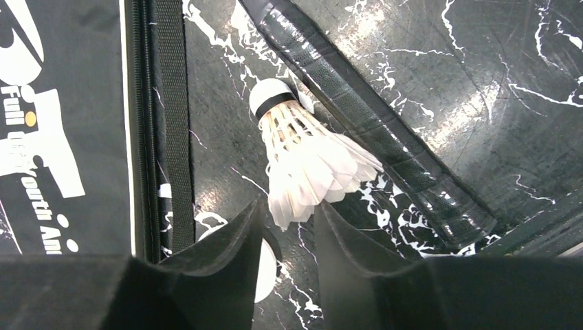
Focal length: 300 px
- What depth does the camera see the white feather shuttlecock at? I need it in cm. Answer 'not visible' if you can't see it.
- About 14.5 cm.
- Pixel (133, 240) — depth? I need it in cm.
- Looks like 23.0 cm.
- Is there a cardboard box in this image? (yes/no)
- no
